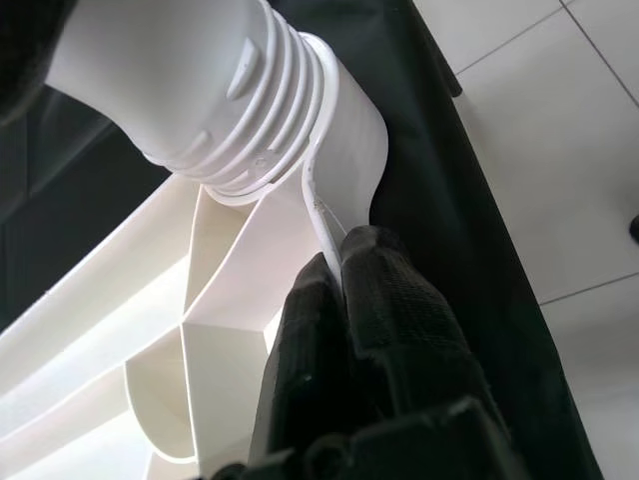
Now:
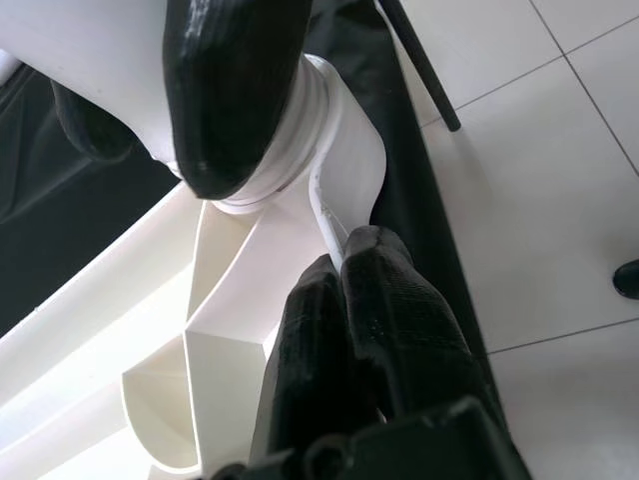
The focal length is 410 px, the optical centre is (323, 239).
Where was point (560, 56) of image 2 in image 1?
[561, 8]
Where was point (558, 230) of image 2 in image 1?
[568, 186]
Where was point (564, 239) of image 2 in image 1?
[574, 195]
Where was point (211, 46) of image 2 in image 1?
moved
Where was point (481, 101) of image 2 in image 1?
[483, 63]
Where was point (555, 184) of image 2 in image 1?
[562, 140]
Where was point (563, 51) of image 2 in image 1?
[563, 2]
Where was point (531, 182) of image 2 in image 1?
[538, 140]
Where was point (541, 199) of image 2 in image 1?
[549, 156]
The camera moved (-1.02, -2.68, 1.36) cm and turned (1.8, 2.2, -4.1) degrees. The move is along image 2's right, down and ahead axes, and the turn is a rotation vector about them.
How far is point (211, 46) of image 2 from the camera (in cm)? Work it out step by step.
Match in image 1: it moved, so can't triangulate
Depth: about 7.2 cm
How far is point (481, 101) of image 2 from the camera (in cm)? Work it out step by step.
Match in image 1: (483, 63)
Lens distortion: small
With the camera's turn undone = (483, 63) rotated by (-1.8, -2.2, 4.1) degrees = (475, 91)
Shift in y = 91 - 101 = -10 px
Pixels from centre = 91 - 239 = -148 px
Depth = (focal length * move down - pixels from centre * move ahead) / shift = (410 * (-2.68) - (-148) * 1.36) / (-10) = (-1098.8 - (-201.28)) / (-10) = -897.52 / (-10) = 89.8 cm
